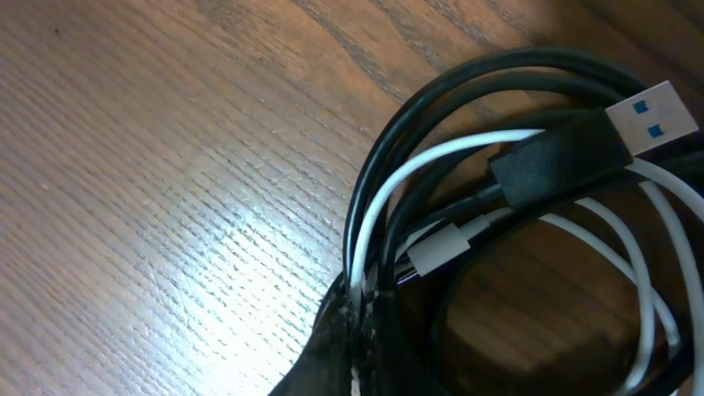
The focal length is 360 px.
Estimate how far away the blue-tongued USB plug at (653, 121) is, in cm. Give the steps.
Physical span ≈ 1.2 cm
Edges: (639, 92), (663, 143)
Apparent span = √((663 - 639)² + (143 - 92)²) = 56 px
Distance from the camera = focal length · physical span / apparent span = 360 · 1.2 / 56 = 7.7 cm
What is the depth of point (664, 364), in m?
0.100
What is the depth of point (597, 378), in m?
0.105
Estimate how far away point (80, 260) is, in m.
0.128
